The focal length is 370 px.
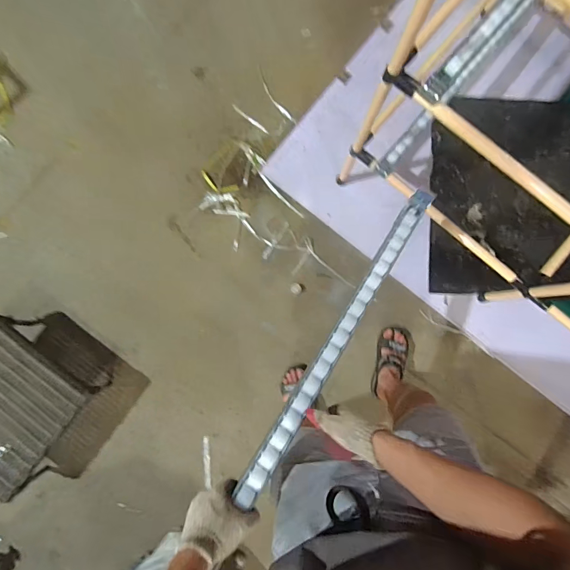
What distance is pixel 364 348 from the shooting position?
4.625ft

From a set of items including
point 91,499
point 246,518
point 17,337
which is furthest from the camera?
point 91,499

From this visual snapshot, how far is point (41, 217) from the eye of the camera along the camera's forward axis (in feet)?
4.596

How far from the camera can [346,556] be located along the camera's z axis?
43.2 centimetres

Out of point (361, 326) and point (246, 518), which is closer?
point (246, 518)

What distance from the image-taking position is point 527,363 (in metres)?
1.369

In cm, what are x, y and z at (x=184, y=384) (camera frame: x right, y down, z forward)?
(-37.9, 37.3, 136.5)

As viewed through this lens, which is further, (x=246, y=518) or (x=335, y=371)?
(x=335, y=371)

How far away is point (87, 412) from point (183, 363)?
14.81 inches

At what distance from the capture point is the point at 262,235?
1397 mm

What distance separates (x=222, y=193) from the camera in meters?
1.399

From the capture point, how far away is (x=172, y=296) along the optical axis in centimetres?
138.7

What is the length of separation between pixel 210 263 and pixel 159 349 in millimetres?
374

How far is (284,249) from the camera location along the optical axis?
1390mm

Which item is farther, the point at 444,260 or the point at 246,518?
the point at 444,260

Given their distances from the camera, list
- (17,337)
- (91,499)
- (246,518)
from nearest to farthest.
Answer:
(246,518), (17,337), (91,499)

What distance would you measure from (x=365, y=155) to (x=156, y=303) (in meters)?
0.889

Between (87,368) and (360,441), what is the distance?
1.142 metres

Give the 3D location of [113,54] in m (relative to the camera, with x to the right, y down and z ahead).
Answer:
(-0.691, -0.922, 1.483)

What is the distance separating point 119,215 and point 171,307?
0.387m

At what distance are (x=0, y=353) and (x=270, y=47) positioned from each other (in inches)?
57.61

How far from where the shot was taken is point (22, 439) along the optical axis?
1.114 meters

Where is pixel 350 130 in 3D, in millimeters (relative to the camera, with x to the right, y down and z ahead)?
(237, -568, 1388)
